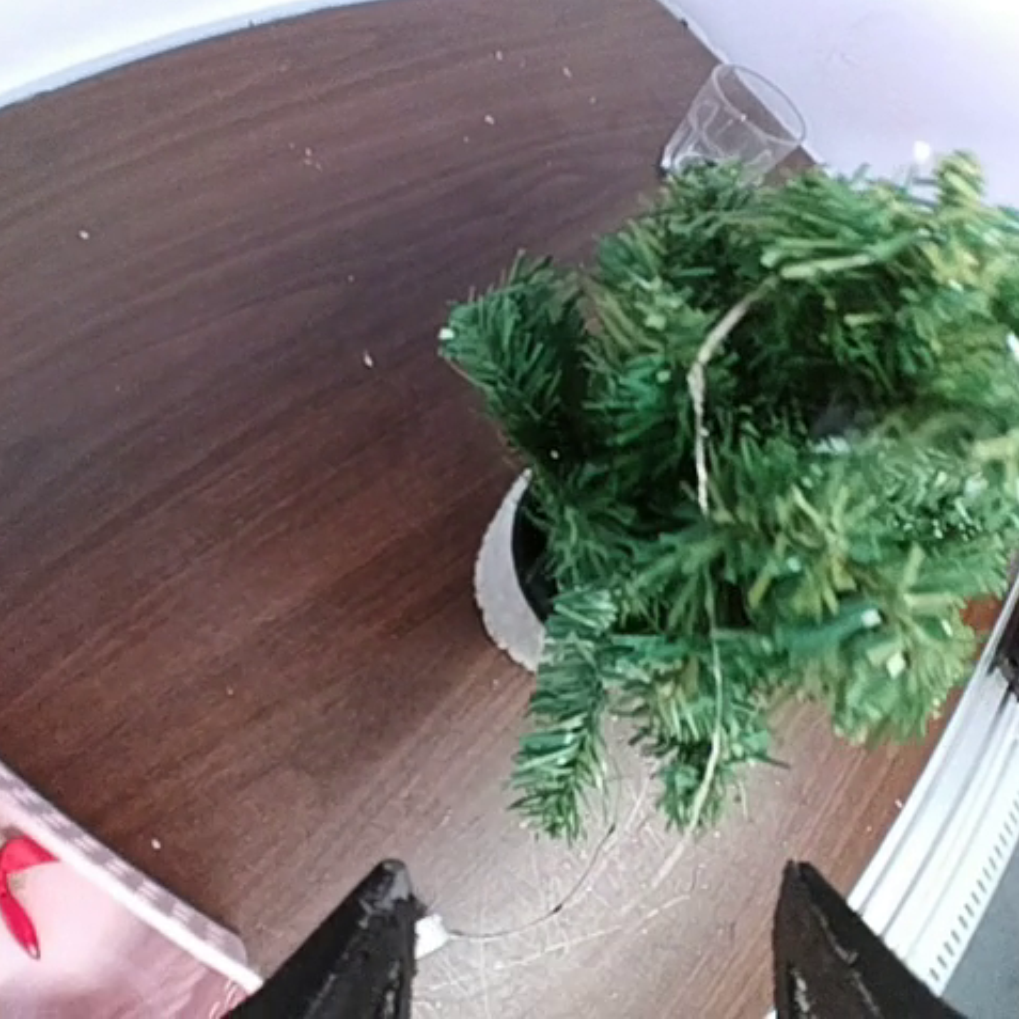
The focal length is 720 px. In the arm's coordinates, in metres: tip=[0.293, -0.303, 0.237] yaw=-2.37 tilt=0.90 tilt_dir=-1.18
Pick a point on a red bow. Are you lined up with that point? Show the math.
Red bow: pixel (22, 853)
Spot straight below the gripper: (368, 830)
Error right in the image ≈ -0.150 m
Error up in the image ≈ -0.030 m
Image right, in the arm's axes = (cos(yaw), sin(yaw)) = (cos(-2.37), sin(-2.37)) = (-0.717, -0.697)
Image up, in the arm's axes = (-sin(yaw), cos(yaw)) = (0.697, -0.717)
Move = error right · image right + error up · image up = -0.150 · (-0.717, -0.697) + (-0.030) · (0.697, -0.717) = (0.087, 0.126) m
New position = tip + move = (0.293, -0.303) + (0.087, 0.126) = (0.380, -0.177) m
Length of the move = √(0.087² + 0.126²) = 0.153 m
Lined up (within 0.02 m)? 0.153 ≥ 0.02, so no
